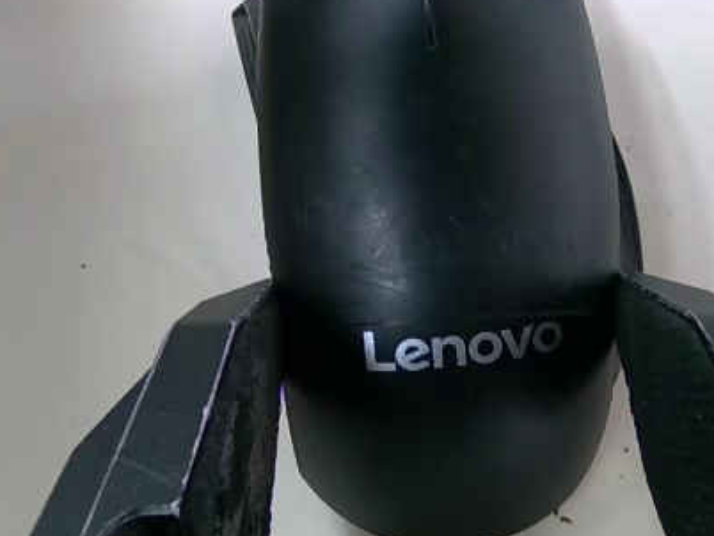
How far does the camera sit from pixel (508,98)? Give it in inches. Tell me briefly. -> 3.8 inches, roughly.
From the camera, how far is the mouse cover located at (430,173)? Give it in inches. Tell me briefly. -> I'd say 3.6 inches.
I want to know how far pixel (336,419) is from the camera. Give it in inches. Tell me briefly. -> Pixel (336,419) sits about 3.6 inches away.
depth from camera for pixel (505,247)
Give it in inches. Tell me briefly. -> Looks like 3.5 inches.
For pixel (574,47) and pixel (98,520), which is farther from the camera? Tell me briefly. -> Pixel (574,47) is further away.
i need the depth for pixel (373,98)
Give it in inches. Tell me briefly. -> I'd estimate 3.8 inches.
what depth is pixel (396,272) at
Give it in inches. Tell me briefly. -> About 3.5 inches.
